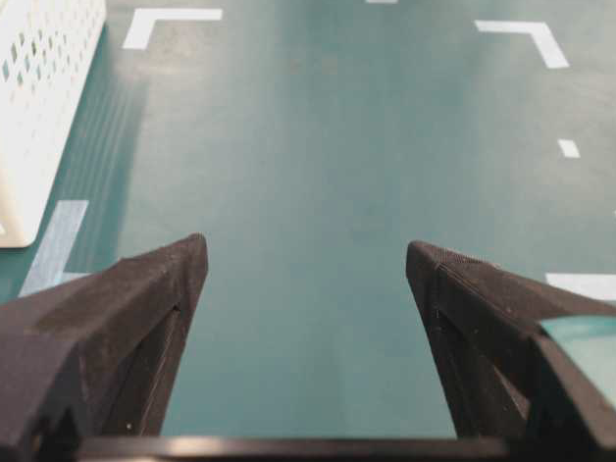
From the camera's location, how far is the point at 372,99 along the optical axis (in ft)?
1.512

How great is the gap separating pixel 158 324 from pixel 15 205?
0.216m

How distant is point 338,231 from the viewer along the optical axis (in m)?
0.368

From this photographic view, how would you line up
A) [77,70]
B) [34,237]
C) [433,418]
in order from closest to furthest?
[433,418] → [34,237] → [77,70]

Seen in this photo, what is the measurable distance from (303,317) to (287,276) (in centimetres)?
2.9

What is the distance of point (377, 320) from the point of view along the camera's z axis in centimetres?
32.6

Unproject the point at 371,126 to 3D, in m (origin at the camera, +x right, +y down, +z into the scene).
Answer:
(0.044, -0.074, 0.440)

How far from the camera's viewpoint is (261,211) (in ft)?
1.230

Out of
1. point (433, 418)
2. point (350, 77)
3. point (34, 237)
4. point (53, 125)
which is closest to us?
point (433, 418)

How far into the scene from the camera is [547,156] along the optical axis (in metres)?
0.428

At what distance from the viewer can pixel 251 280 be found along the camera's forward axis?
13.33 inches

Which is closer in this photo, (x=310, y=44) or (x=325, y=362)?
(x=325, y=362)

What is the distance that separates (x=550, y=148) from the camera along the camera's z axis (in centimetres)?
43.3

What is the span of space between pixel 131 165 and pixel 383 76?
207 millimetres

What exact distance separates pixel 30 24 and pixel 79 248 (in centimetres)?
12.4

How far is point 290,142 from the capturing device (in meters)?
0.421

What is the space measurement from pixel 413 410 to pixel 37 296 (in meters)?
0.214

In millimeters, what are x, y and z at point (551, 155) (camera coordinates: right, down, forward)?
(167, -52, 429)

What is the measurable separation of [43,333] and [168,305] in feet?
0.142

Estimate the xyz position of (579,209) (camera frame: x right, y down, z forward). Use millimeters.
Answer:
(170, -14, 393)

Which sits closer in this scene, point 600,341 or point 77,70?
point 600,341

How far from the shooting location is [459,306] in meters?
0.124

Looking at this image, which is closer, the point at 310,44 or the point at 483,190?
the point at 483,190
